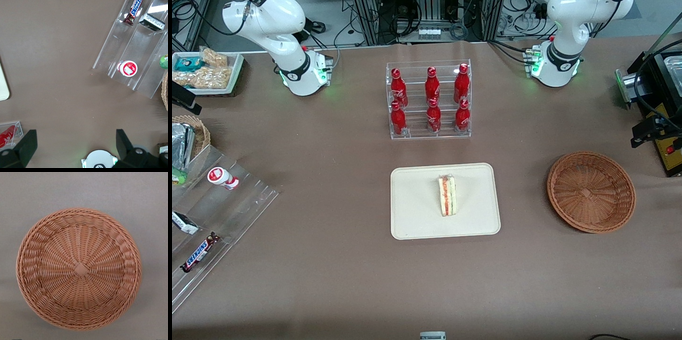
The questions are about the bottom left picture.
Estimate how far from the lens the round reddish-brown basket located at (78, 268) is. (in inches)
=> Approx. 22.5in.
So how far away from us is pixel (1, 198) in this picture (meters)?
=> Approx. 0.579m.
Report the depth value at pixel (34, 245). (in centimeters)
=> Approx. 55.1cm.
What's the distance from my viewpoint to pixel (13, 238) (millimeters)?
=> Approx. 590mm.
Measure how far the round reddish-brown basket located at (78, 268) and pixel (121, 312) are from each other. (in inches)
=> Approx. 6.0in.
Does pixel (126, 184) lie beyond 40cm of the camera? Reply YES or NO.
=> YES.
